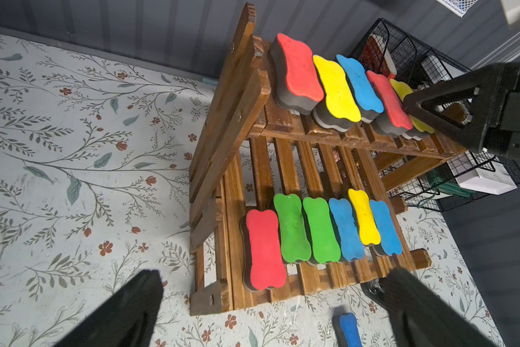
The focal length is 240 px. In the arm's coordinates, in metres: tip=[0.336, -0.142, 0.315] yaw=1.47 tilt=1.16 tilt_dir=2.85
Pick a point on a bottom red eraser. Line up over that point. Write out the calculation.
Bottom red eraser: at (268, 270)
Spot straight below the gripper: (177, 323)
Error right in the image ≈ 0.054 m
Error up in the image ≈ 0.032 m
Image right, in the arm's axes = (cos(yaw), sin(yaw)) = (cos(1.47), sin(1.47)) = (0.101, 0.995)
Image up, in the arm's axes = (-sin(yaw), cos(yaw)) = (-0.995, 0.101)
Move = error right × image right + error up × image up = 0.054 × (0.101, 0.995) + 0.032 × (-0.995, 0.101) = (-0.026, 0.057) m
Goal = tip + move = (0.336, -0.142) + (-0.026, 0.057) = (0.310, -0.085) m
Distance to move = √((-0.026)² + 0.057²) = 0.063 m
Already lined up (within 0.02 m)? 0.063 ≥ 0.02, so no
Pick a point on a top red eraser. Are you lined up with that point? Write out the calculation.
Top red eraser: at (401, 119)
Spot straight below the gripper: (177, 323)
Error right in the image ≈ 0.144 m
Error up in the image ≈ 0.143 m
Image right, in the arm's axes = (cos(yaw), sin(yaw)) = (cos(1.47), sin(1.47)) = (0.101, 0.995)
Image up, in the arm's axes = (-sin(yaw), cos(yaw)) = (-0.995, 0.101)
Move = error right × image right + error up × image up = 0.144 × (0.101, 0.995) + 0.143 × (-0.995, 0.101) = (-0.128, 0.158) m
Goal = tip + move = (0.336, -0.142) + (-0.128, 0.158) = (0.208, 0.016) m
Distance to move = √((-0.128)² + 0.158²) = 0.203 m
Lined up (within 0.02 m)? 0.203 ≥ 0.02, so no
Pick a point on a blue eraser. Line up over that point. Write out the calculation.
Blue eraser: at (339, 205)
Spot straight below the gripper: (177, 323)
Error right in the image ≈ 0.153 m
Error up in the image ≈ 0.110 m
Image right, in the arm's axes = (cos(yaw), sin(yaw)) = (cos(1.47), sin(1.47)) = (0.101, 0.995)
Image up, in the arm's axes = (-sin(yaw), cos(yaw)) = (-0.995, 0.101)
Move = error right × image right + error up × image up = 0.153 × (0.101, 0.995) + 0.110 × (-0.995, 0.101) = (-0.094, 0.163) m
Goal = tip + move = (0.336, -0.142) + (-0.094, 0.163) = (0.242, 0.021) m
Distance to move = √((-0.094)² + 0.163²) = 0.188 m
Already lined up (within 0.02 m)? 0.188 ≥ 0.02, so no
